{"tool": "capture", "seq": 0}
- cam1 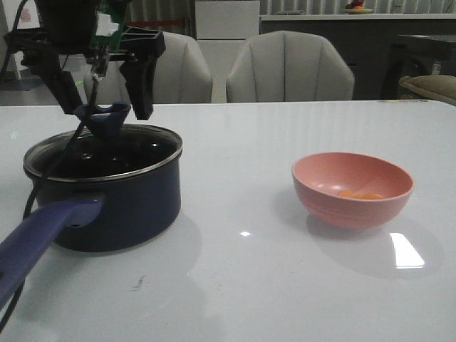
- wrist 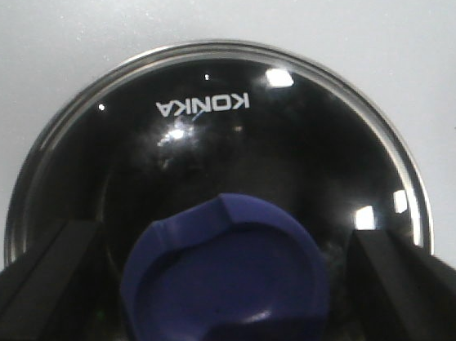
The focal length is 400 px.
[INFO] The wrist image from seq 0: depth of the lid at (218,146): 6 inches
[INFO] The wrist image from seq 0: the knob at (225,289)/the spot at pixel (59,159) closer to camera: The knob at (225,289)
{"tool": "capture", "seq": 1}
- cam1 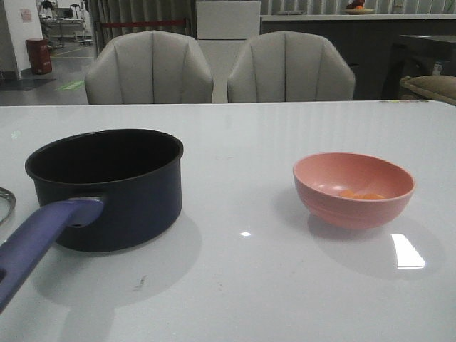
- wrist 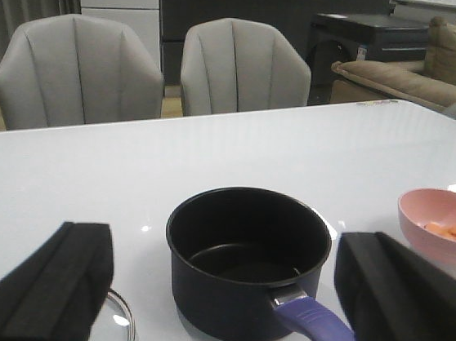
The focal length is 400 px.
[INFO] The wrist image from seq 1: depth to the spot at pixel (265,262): 20 inches
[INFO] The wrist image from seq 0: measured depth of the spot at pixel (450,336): 3 inches
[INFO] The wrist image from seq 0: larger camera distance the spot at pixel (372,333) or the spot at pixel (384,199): The spot at pixel (384,199)
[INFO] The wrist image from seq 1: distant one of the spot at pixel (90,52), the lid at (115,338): The spot at pixel (90,52)
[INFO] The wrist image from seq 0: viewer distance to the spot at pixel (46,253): 4 inches
